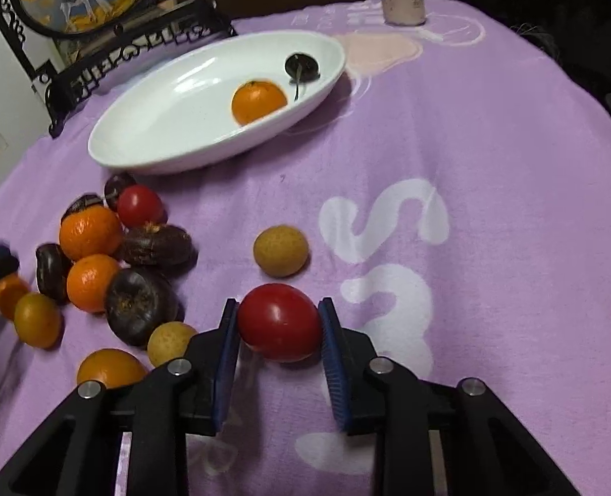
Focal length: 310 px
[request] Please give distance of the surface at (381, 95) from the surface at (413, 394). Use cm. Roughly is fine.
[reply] 23 centimetres or so.
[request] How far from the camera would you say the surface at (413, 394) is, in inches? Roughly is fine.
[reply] It's 3 inches away.
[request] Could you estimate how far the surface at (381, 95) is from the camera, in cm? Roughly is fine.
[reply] 23 centimetres from the camera.
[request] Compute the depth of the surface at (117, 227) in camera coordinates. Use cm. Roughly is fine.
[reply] 17 centimetres, roughly.
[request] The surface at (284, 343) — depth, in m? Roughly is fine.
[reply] Depth: 0.10 metres.
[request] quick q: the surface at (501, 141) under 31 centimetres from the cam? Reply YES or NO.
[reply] YES
